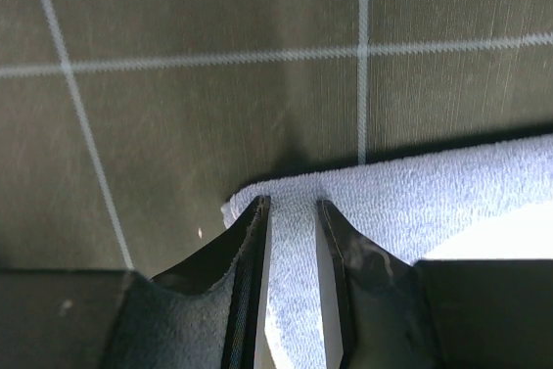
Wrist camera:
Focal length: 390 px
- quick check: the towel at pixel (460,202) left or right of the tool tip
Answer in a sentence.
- Relative to my fingers, the towel at pixel (460,202) is on my right.
